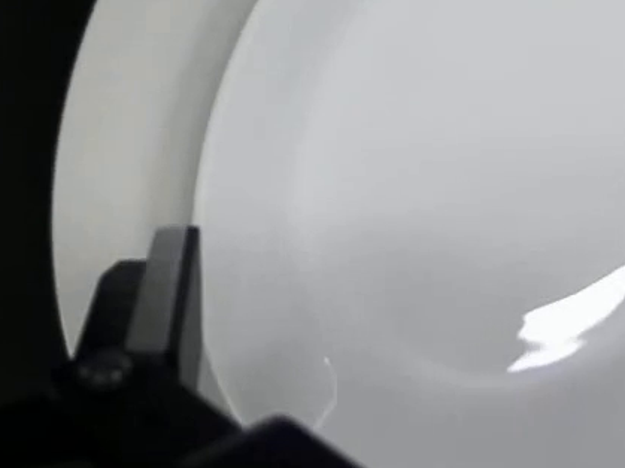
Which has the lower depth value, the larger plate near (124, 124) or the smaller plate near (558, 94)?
larger plate

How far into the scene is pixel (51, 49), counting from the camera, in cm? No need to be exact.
19

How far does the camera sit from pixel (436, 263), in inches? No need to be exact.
10

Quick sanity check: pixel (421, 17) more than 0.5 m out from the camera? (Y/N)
N

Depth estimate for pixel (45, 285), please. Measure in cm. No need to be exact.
22

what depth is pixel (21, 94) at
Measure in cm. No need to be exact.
19

